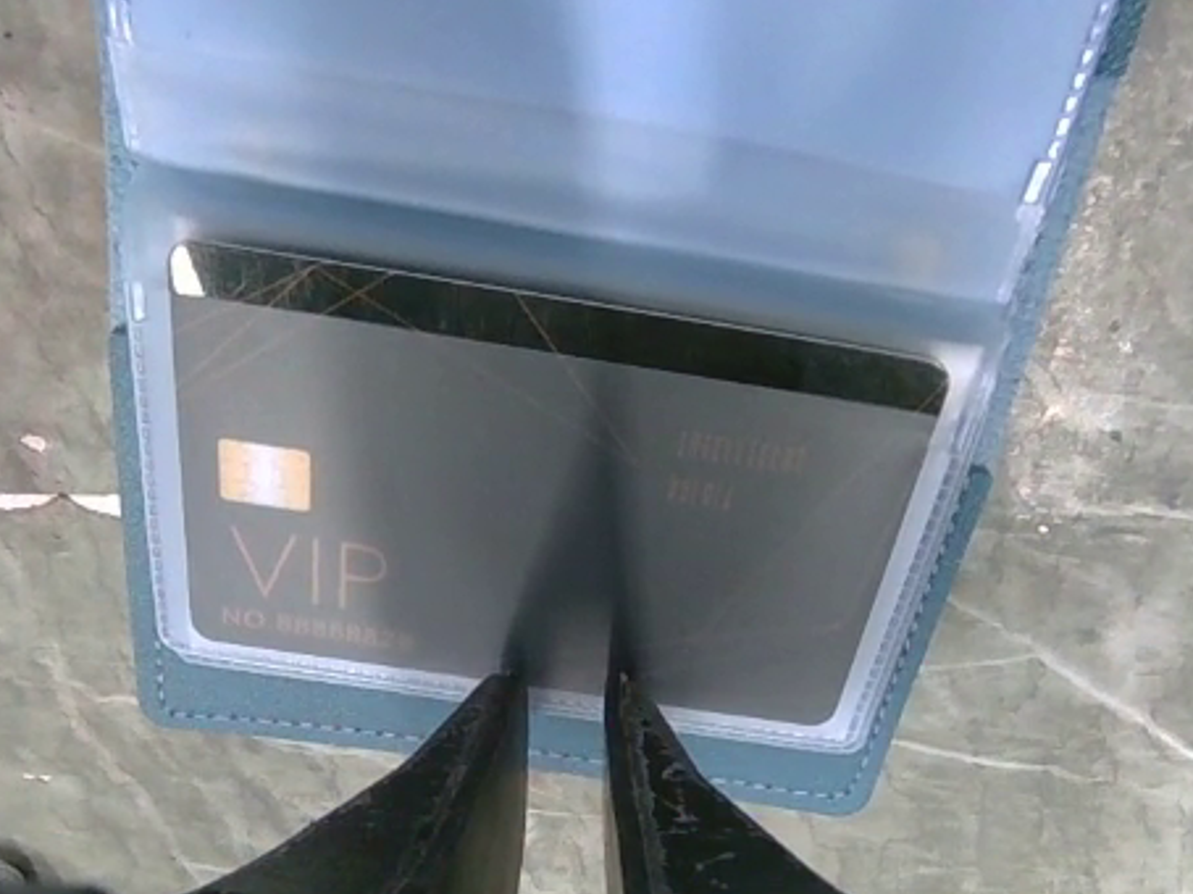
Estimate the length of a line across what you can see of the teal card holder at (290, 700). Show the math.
Physical size: about 10.3 cm
Edge pixels: (111, 372), (1020, 372)
Apparent size = 1020 - 111 = 909 px
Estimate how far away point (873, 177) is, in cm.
11.6
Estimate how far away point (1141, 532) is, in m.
0.143
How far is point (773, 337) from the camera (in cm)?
12.3
